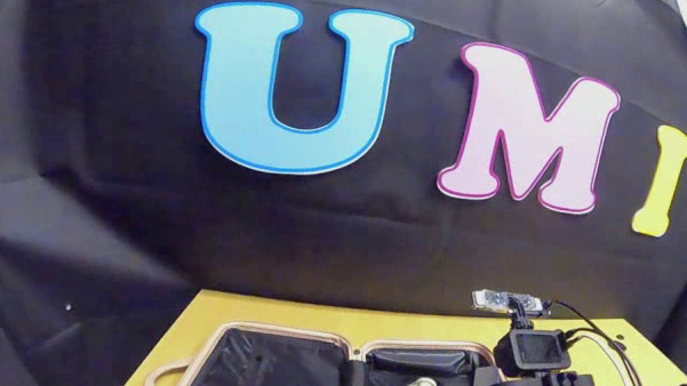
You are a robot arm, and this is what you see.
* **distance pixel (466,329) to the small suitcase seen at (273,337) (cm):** 41
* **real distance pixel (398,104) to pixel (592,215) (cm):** 48
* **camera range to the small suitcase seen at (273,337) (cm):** 54
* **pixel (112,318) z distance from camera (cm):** 63
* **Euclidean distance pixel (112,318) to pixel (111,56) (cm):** 59
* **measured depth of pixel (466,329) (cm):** 69
